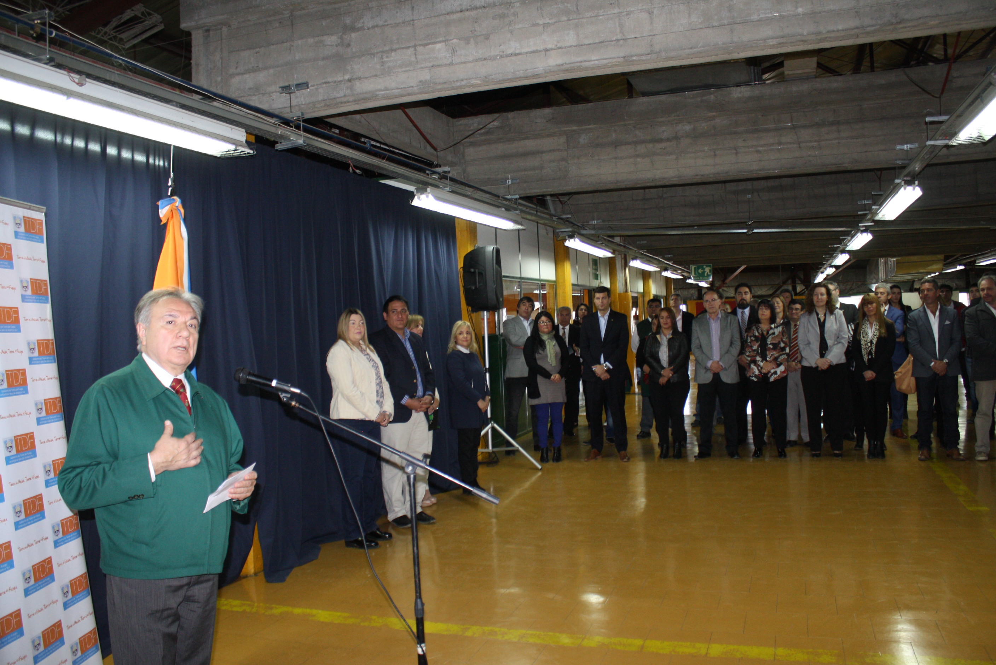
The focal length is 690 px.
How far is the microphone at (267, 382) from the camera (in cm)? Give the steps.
Opposite edges: (235, 370), (300, 393)
True size across the view ≈ 25.9 cm
Apparent size = √((300 - 235)² + (393 - 370)²) = 69 px
Distance = focal length × true size / apparent size = 690 × 25.9 / 69 = 259.0 cm
